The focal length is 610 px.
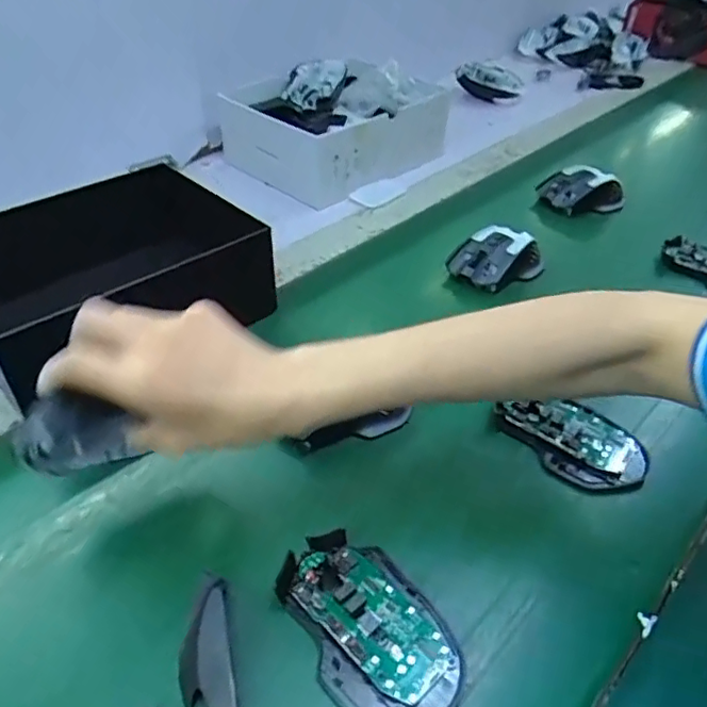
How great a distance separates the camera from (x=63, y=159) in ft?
4.220

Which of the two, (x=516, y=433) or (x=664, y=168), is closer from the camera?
(x=516, y=433)

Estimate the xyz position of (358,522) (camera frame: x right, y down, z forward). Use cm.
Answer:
(0.4, 13.1, 47.2)

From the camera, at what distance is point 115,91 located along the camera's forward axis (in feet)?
3.825

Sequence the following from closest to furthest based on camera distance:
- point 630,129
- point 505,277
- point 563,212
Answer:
1. point 505,277
2. point 563,212
3. point 630,129

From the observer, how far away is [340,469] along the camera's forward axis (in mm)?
458

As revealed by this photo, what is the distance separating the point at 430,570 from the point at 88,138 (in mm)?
1162

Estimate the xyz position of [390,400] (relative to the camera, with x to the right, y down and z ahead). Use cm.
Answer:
(2.1, 2.7, 34.3)

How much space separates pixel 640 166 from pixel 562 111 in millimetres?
167

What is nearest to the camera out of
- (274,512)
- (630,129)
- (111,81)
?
(274,512)

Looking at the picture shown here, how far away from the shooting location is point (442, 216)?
67.7 centimetres

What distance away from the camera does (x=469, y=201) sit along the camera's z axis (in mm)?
717

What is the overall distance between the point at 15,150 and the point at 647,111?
119.9 centimetres

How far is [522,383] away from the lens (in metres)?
0.348

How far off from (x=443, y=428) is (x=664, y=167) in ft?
2.707

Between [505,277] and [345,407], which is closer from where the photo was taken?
[345,407]

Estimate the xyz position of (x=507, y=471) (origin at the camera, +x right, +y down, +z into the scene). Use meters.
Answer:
(0.120, 0.092, 0.473)

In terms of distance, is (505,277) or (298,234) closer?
(505,277)

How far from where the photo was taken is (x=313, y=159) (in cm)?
69.2

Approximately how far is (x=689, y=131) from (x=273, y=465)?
37.19 inches

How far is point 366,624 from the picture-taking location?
0.338 m

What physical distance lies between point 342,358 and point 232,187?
512 millimetres

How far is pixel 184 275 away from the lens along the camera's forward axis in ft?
1.726
